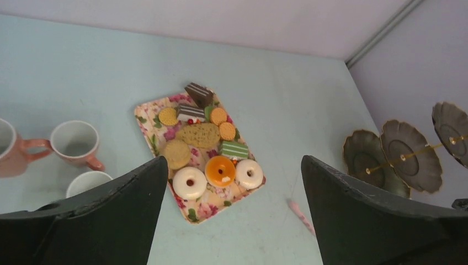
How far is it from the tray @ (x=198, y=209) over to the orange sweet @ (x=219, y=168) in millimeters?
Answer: 96 millimetres
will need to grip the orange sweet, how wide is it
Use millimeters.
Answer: 68 millimetres
